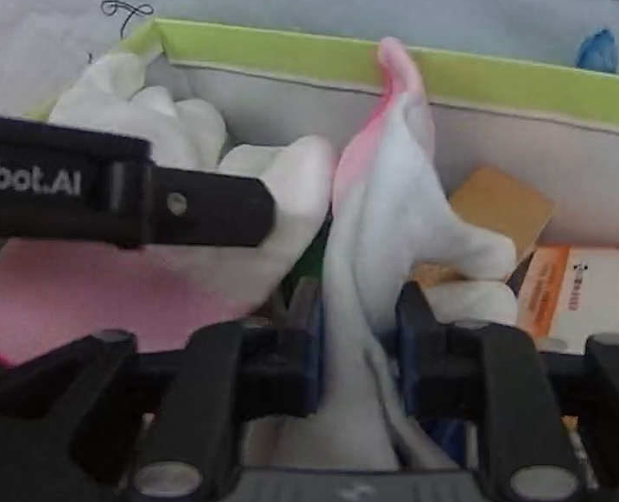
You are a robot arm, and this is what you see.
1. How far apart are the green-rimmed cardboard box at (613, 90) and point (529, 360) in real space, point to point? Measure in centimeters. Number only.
12.5
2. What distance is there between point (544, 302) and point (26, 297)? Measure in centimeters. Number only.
15.0
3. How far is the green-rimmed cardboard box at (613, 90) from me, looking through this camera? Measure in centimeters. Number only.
17.5
